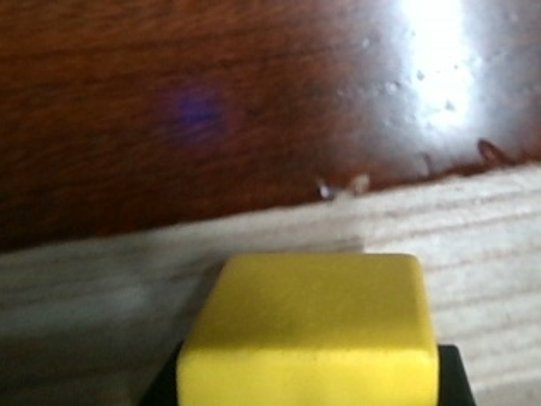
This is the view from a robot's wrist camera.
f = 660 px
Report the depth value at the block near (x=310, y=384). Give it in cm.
About 12.4 centimetres.
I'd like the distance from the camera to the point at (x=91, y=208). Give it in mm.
About 100 millimetres.
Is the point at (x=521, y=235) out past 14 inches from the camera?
No.
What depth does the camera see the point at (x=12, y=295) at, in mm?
About 191 millimetres.
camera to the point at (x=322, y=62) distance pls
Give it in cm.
About 9.7 centimetres.
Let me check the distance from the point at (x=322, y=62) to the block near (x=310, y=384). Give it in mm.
About 60 millimetres.
